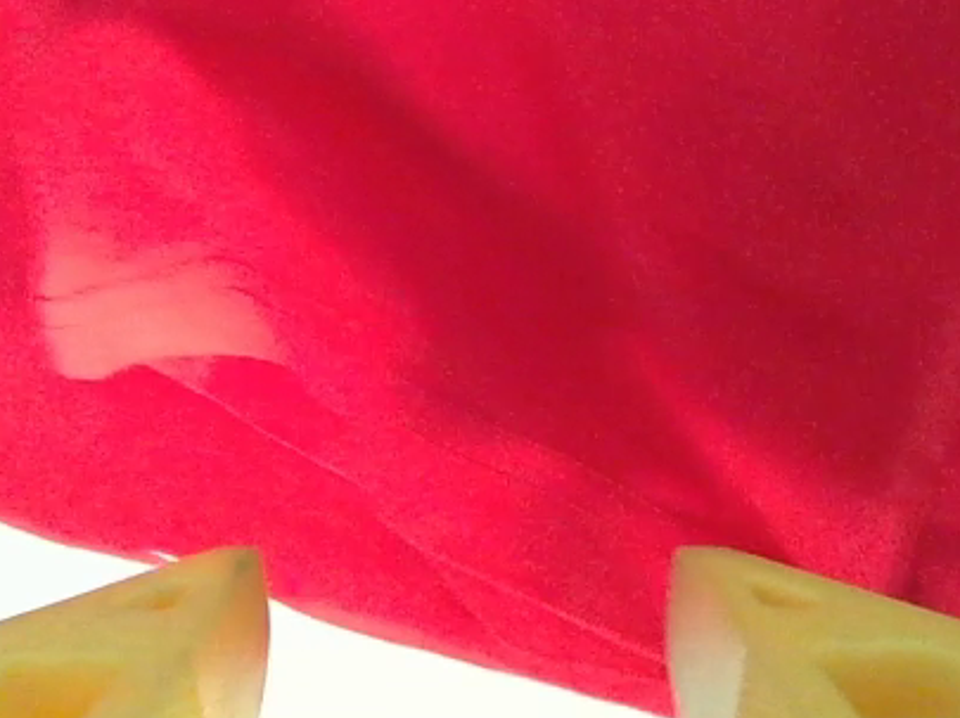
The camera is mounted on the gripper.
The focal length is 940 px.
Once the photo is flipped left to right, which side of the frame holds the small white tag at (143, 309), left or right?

Right.

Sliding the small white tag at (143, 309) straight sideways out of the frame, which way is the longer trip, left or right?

Right.

